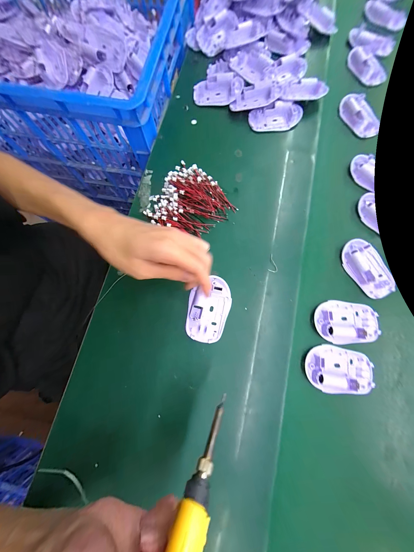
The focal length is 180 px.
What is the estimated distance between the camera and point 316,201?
314 millimetres

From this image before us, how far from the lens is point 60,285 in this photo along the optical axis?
12.45 inches

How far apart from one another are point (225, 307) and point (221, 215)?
0.16m

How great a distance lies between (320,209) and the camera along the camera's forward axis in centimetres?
31.2

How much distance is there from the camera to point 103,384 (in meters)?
0.27

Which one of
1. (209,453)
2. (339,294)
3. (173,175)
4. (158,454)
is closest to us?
(209,453)

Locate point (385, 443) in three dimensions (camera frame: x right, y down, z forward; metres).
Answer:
(0.241, 0.226, 0.248)

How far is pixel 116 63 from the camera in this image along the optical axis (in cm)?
36.0

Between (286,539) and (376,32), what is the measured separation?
88.8 cm

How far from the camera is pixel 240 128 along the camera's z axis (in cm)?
35.5

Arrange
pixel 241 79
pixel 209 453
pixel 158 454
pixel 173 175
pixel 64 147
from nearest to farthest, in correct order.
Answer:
pixel 209 453 → pixel 158 454 → pixel 173 175 → pixel 241 79 → pixel 64 147

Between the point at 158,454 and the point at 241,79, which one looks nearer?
the point at 158,454

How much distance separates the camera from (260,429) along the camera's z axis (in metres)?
0.24

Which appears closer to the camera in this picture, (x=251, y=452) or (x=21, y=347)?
(x=251, y=452)

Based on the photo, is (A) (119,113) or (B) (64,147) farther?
(B) (64,147)

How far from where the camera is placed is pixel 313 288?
287 mm

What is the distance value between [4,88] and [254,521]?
2.268ft

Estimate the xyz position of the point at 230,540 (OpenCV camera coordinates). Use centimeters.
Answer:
(2.8, 31.7, 22.1)

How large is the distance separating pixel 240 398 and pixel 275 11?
71.7 cm

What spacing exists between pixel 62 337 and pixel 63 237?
17.3cm

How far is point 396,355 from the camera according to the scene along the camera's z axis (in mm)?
271

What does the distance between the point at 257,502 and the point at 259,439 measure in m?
0.06

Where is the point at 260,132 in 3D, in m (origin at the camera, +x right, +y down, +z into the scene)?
(0.102, -0.273, 0.350)
